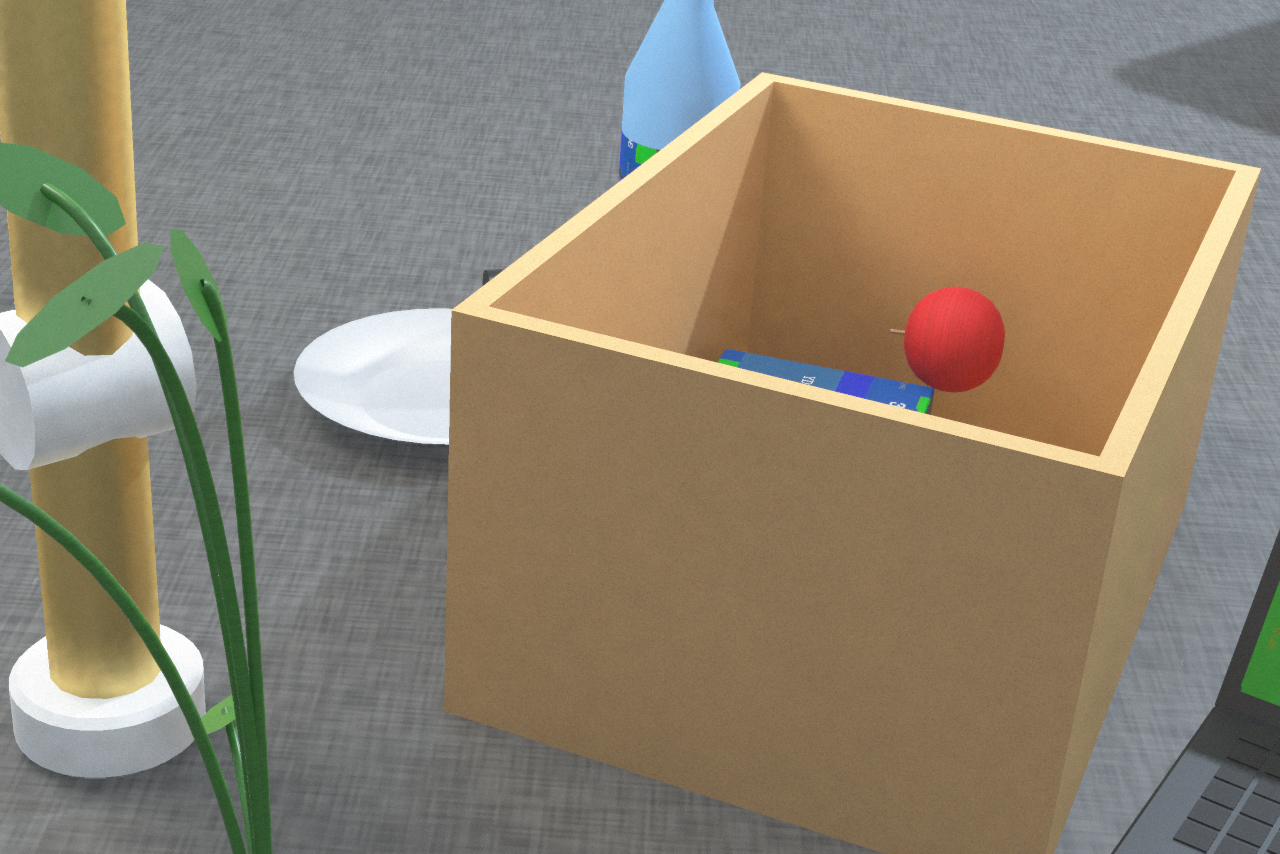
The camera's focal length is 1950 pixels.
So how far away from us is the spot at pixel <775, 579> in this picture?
856 mm.

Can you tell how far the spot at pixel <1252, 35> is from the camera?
2127 mm.

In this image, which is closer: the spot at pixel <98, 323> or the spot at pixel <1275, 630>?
The spot at pixel <98, 323>.

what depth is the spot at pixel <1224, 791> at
931 mm.

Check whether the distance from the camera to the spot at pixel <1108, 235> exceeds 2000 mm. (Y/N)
N.

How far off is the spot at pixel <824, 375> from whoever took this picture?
1152 mm.

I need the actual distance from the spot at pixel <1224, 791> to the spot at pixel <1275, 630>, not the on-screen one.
102 mm.

